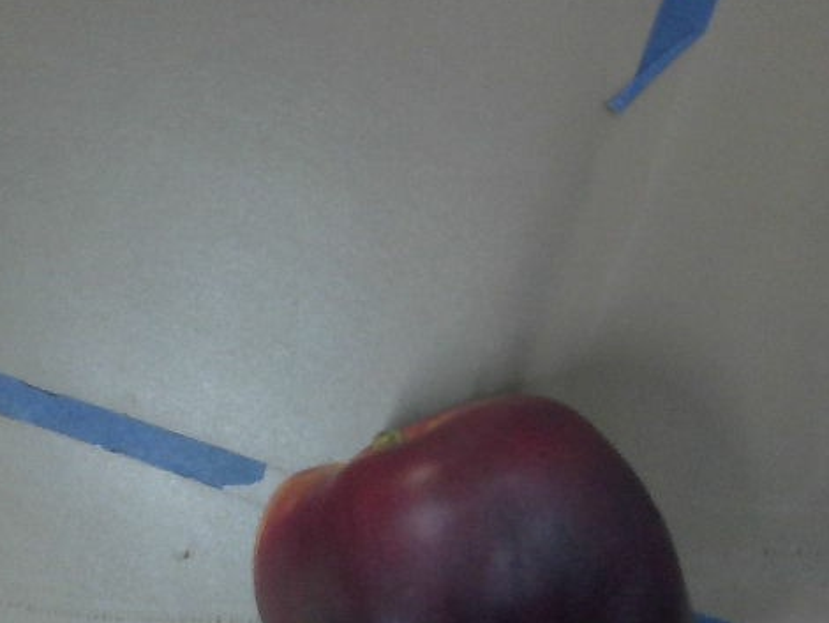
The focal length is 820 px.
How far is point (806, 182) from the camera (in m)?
0.156
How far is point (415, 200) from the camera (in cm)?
17.0
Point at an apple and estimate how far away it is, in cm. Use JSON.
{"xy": [477, 618], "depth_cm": 12.0}
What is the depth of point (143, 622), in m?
0.203
